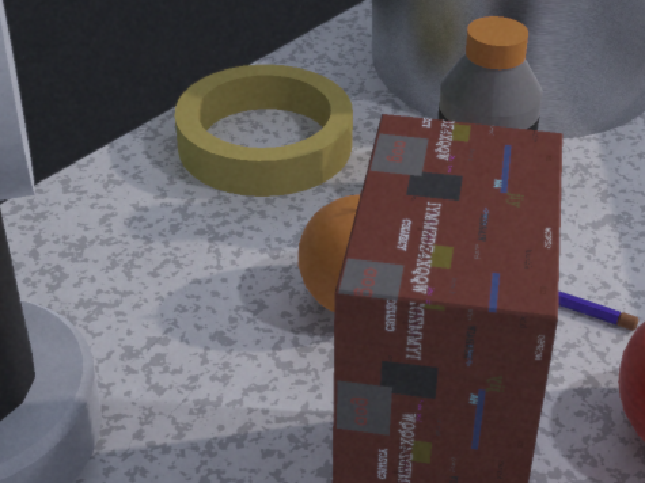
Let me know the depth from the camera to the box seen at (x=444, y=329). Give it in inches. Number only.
13

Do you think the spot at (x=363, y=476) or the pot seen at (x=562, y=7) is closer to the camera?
spot at (x=363, y=476)

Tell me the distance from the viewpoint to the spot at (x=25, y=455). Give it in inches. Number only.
17

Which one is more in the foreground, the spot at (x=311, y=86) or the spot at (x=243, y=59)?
spot at (x=311, y=86)

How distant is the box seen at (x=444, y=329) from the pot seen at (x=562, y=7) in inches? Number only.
13

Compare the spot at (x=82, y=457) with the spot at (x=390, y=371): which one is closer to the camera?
spot at (x=390, y=371)

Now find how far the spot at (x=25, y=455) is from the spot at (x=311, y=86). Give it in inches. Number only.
12

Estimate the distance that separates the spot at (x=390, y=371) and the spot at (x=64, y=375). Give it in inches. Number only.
7

